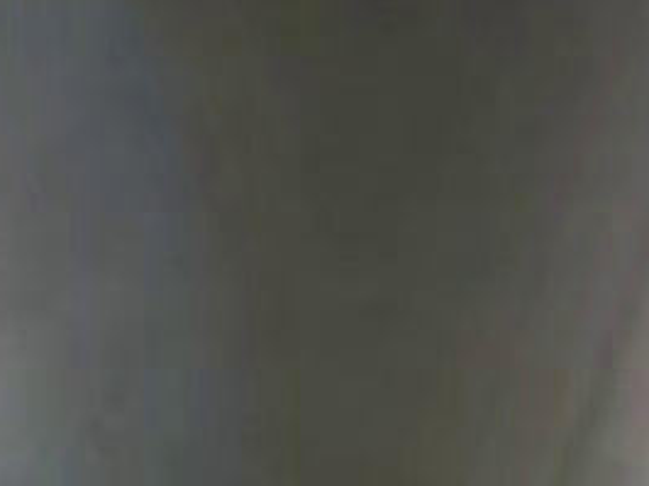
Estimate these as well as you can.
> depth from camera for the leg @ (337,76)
2.0 inches
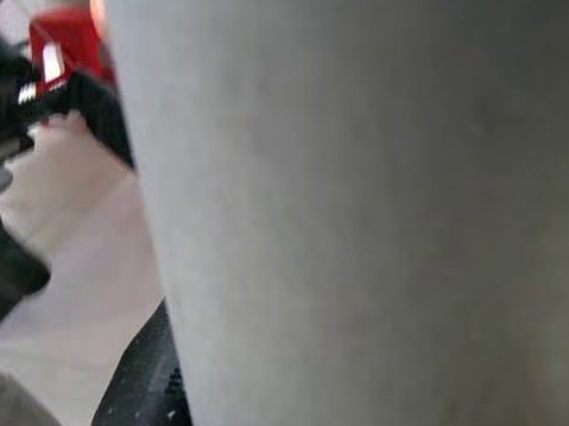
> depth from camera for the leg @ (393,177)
1.8 inches
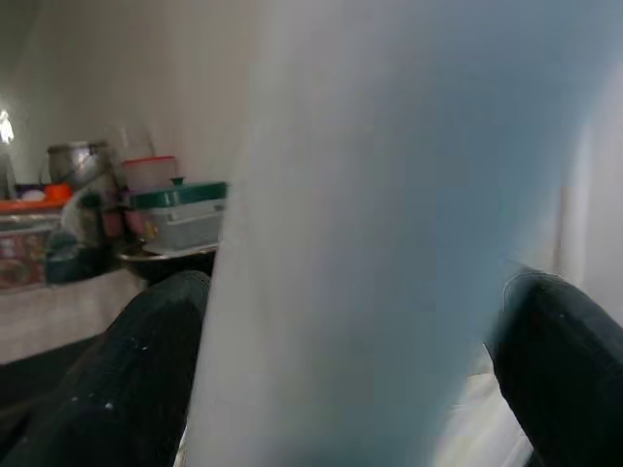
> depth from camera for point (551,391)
2.8 inches
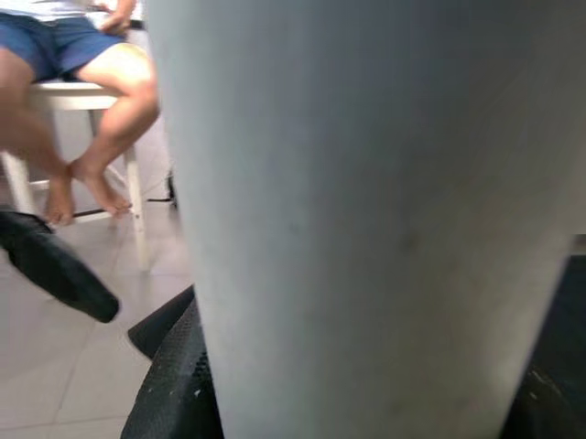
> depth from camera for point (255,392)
2.5 inches
